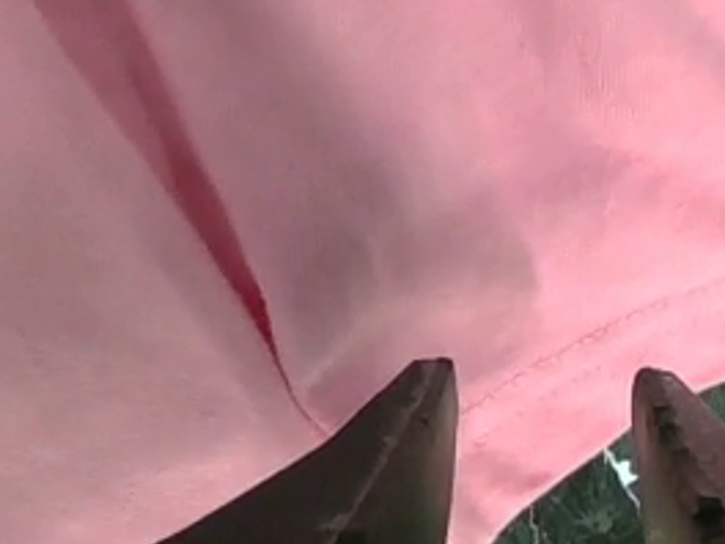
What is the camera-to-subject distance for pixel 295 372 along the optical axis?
15.0 cm

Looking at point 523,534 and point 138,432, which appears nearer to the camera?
point 138,432

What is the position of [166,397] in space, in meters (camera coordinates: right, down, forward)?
(-0.025, 0.016, 0.146)

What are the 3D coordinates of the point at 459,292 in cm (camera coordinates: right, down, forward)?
(1.4, 0.3, 15.6)

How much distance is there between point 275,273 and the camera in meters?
0.144

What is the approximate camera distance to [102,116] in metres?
0.128

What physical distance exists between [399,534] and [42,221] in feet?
0.177

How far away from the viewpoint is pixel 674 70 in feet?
0.510

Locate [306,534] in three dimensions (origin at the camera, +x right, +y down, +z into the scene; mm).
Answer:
(-4, 21, 89)

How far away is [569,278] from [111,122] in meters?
0.072

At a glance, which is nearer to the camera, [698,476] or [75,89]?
[698,476]

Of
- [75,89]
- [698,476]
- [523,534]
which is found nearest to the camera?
[698,476]

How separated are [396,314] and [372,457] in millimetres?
45

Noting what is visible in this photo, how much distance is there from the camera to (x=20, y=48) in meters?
0.121

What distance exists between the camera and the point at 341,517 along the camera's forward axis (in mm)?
94

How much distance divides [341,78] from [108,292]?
38mm

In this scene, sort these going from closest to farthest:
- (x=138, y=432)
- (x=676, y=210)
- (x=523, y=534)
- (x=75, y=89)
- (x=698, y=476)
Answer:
(x=698, y=476) < (x=75, y=89) < (x=138, y=432) < (x=676, y=210) < (x=523, y=534)

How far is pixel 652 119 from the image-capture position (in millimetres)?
158

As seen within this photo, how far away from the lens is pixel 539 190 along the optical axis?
156 mm

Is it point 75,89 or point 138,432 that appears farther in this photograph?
point 138,432

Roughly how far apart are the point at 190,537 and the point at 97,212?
0.053 m

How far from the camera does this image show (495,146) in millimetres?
150
